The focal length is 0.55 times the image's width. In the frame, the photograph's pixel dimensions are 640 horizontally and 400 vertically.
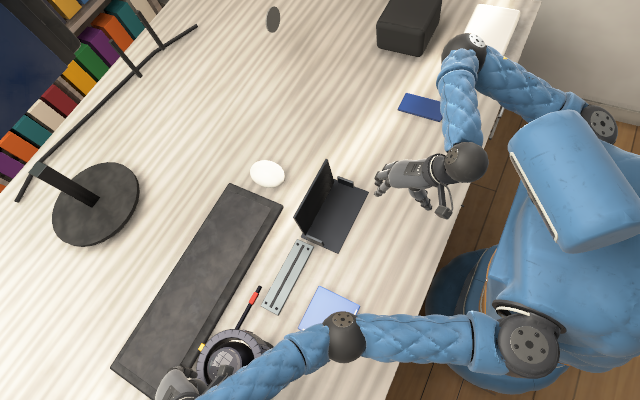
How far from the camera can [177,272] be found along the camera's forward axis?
3.577 ft

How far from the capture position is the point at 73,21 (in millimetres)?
2249

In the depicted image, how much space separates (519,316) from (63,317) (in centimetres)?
126.0

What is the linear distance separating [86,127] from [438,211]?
4.771ft

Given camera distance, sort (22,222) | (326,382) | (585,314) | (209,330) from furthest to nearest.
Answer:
(22,222) > (209,330) > (326,382) > (585,314)

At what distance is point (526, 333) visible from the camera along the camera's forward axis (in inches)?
24.64

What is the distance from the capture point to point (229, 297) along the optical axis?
104.2 cm

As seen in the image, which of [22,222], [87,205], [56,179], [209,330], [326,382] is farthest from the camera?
[22,222]

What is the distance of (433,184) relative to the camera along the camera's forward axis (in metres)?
0.693

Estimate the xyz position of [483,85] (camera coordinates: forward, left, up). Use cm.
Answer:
(79.4, -35.9, 25.2)

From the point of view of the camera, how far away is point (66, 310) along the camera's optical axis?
1.132 m

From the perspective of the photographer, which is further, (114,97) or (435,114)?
(114,97)

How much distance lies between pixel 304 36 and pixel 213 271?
0.999 metres

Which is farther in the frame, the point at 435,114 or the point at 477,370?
the point at 435,114

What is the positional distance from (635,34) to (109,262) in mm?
2227

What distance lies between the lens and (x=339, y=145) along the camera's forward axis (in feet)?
3.999

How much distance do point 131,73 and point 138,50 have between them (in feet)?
0.524

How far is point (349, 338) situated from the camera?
655mm

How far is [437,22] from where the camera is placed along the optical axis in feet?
4.369

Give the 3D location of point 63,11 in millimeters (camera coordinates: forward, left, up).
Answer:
(2183, 1550, 1139)

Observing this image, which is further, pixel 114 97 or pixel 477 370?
pixel 114 97

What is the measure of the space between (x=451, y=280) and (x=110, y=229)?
130.4cm

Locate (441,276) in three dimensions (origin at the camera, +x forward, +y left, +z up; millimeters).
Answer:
(1543, -519, -327)
